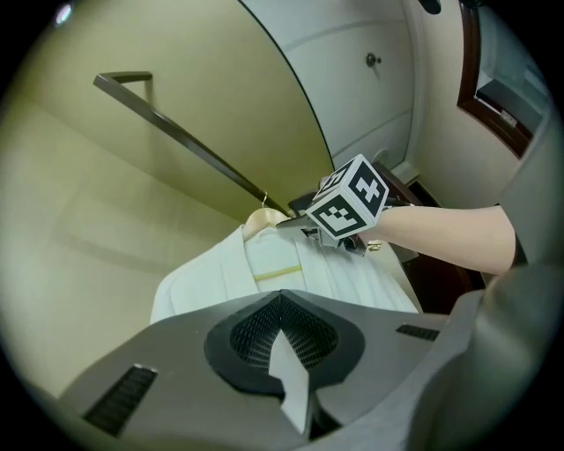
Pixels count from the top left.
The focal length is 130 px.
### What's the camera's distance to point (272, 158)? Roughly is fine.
Around 47 cm.

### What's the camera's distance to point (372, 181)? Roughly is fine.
Around 13 cm.

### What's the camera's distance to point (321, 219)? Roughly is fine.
Around 17 cm.

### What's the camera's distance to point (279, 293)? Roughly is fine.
Around 10 cm.

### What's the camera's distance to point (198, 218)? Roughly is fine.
Around 48 cm.

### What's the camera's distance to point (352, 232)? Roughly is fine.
Around 15 cm.

